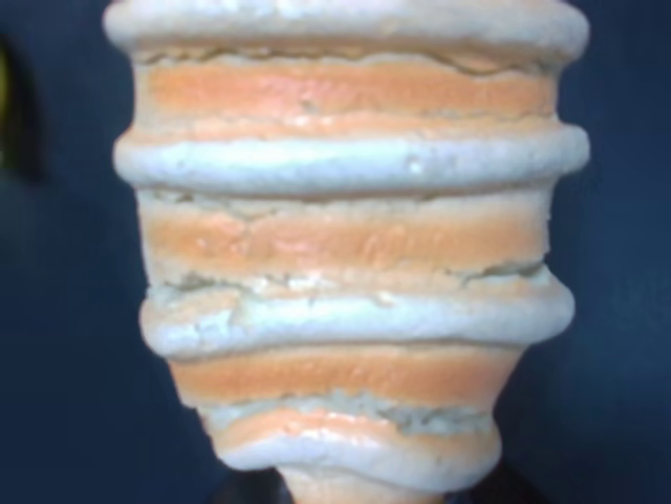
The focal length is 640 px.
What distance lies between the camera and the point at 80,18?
23.3cm

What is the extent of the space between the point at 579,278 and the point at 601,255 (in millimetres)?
14

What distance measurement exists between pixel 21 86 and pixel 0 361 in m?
0.107

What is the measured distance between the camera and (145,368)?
26.2 cm

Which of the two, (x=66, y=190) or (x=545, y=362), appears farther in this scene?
(x=545, y=362)

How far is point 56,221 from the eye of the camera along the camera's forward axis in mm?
247

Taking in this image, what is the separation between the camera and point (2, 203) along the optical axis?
0.798ft

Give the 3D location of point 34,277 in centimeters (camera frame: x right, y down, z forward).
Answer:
(-11.8, 1.0, 25.0)

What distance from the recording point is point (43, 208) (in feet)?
0.804

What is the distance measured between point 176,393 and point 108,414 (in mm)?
29

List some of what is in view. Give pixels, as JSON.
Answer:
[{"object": "loaf", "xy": [346, 240]}]

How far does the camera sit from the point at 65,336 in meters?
0.256

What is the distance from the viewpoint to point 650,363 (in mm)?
291

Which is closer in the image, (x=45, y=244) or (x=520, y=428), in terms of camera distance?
(x=45, y=244)

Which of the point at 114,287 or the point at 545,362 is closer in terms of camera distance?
the point at 114,287

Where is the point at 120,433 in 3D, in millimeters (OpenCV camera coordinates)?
(-90, 75, 266)

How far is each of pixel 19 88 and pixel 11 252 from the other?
0.202 ft

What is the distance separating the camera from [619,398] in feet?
0.958
